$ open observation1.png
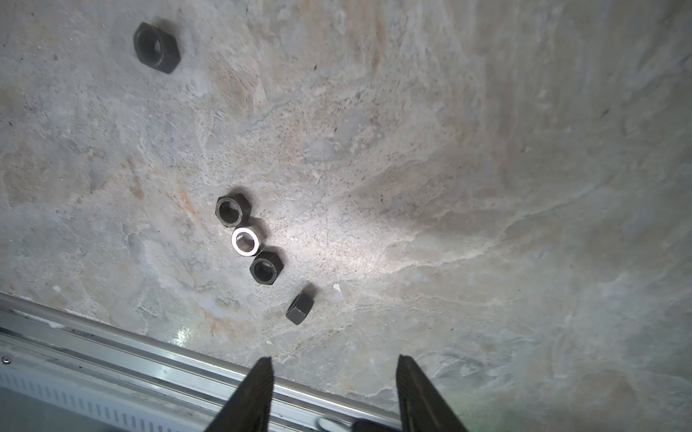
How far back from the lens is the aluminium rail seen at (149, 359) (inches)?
9.6
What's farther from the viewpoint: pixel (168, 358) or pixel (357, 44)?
pixel (168, 358)
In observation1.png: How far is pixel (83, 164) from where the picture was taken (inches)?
7.4
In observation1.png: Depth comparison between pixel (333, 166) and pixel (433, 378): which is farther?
pixel (433, 378)
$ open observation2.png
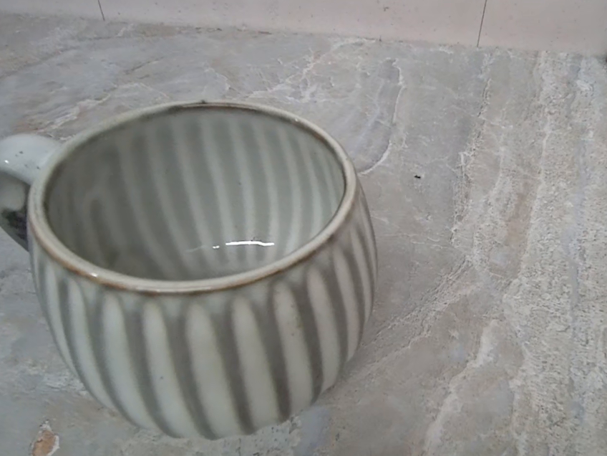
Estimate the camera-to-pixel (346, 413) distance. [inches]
7.1
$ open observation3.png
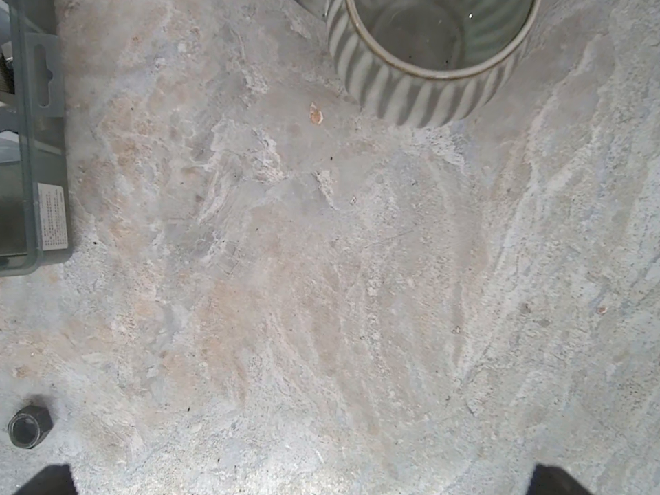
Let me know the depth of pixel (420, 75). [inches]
8.0
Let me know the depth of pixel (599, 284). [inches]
11.3
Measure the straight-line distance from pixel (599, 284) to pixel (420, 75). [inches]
6.7
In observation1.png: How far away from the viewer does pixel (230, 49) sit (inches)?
5.8
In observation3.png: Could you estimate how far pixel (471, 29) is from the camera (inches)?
10.4
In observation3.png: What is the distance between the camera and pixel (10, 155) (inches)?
10.3
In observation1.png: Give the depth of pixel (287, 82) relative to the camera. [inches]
5.8
